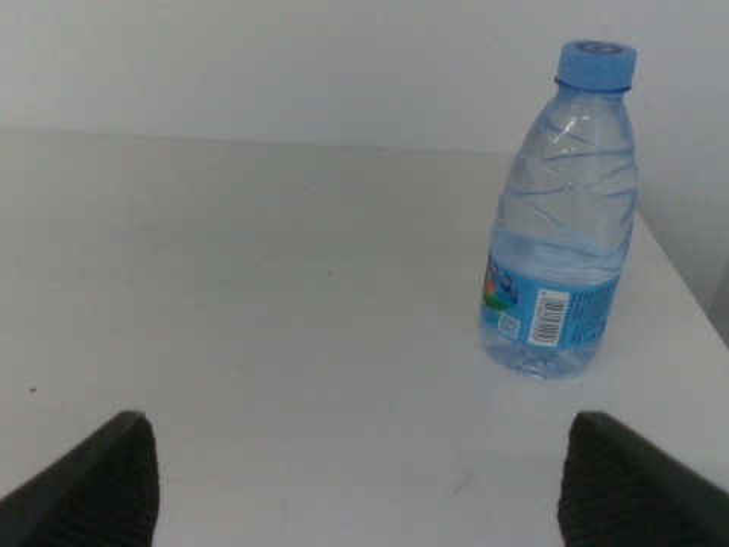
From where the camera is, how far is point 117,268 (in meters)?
0.437

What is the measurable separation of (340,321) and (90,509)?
1.046ft

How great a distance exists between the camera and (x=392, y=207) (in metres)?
0.534

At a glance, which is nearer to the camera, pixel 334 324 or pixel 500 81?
pixel 334 324

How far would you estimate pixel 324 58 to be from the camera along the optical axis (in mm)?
593

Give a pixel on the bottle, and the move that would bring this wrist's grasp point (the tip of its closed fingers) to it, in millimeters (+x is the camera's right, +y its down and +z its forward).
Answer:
[562,213], offset (91, -59, 205)

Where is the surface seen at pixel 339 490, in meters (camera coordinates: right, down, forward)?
(-0.011, 0.095, 0.301)

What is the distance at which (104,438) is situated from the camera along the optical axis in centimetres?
10.0

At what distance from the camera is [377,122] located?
0.623 m

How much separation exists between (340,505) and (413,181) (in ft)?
1.102

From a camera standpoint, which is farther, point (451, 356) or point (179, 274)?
point (179, 274)

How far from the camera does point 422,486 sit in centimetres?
30.6

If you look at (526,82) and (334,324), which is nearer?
(334,324)

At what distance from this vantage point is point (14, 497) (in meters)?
0.083

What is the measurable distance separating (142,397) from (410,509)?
5.69 inches

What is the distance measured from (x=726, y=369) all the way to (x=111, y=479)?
0.378m

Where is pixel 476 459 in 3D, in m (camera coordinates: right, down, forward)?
(0.051, 0.086, 0.322)

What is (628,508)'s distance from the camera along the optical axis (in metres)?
0.098
